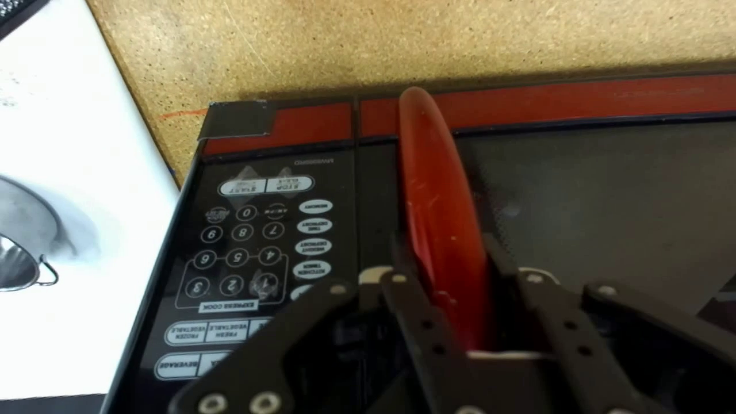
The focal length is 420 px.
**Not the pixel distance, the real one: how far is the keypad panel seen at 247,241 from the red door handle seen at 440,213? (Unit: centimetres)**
10.0cm.

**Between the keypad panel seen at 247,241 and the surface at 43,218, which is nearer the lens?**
The keypad panel seen at 247,241.

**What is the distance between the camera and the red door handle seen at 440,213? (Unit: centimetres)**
15.7cm.

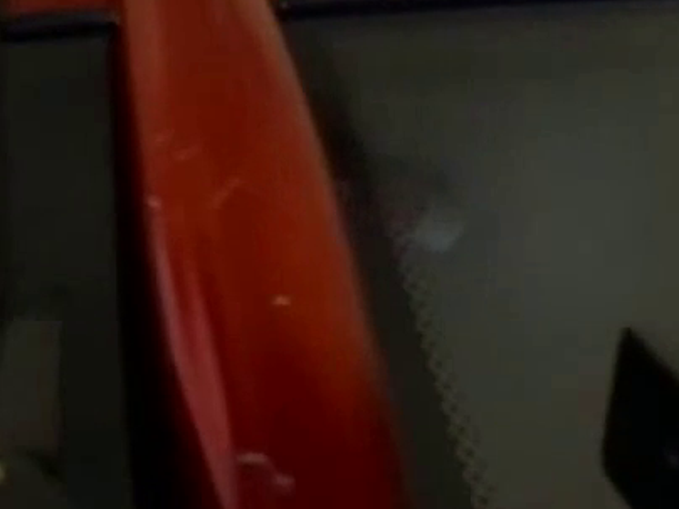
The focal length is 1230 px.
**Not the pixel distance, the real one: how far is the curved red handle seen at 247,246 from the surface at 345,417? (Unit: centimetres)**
2.6cm.

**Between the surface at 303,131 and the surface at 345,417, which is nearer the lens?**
The surface at 345,417.

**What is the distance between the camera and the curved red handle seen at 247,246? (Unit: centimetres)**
15.6cm.

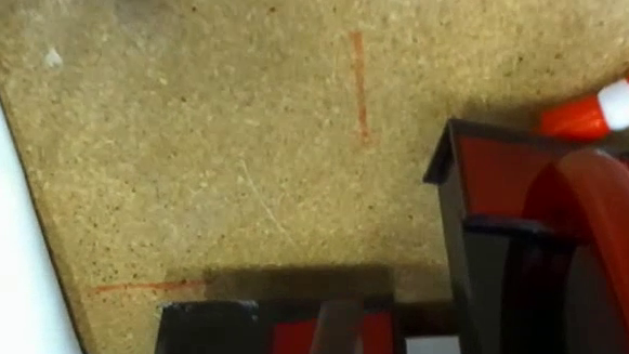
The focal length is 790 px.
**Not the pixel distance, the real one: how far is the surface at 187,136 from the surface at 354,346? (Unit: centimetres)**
19.9cm.

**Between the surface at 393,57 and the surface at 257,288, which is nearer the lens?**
The surface at 393,57.

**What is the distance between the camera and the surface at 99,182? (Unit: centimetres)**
33.7cm.

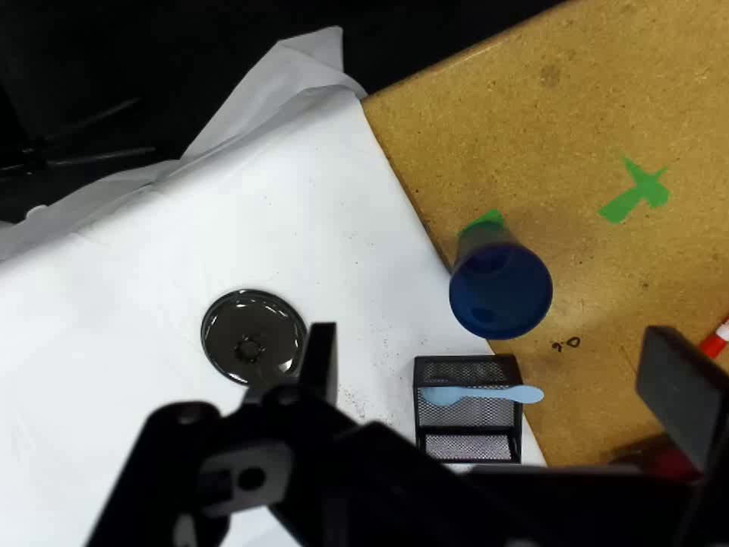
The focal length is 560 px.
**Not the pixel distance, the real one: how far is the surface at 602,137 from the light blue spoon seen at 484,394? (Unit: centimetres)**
28.4cm.

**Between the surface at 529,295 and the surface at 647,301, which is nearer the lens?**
The surface at 529,295.

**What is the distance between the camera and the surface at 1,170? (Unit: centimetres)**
131.2cm.

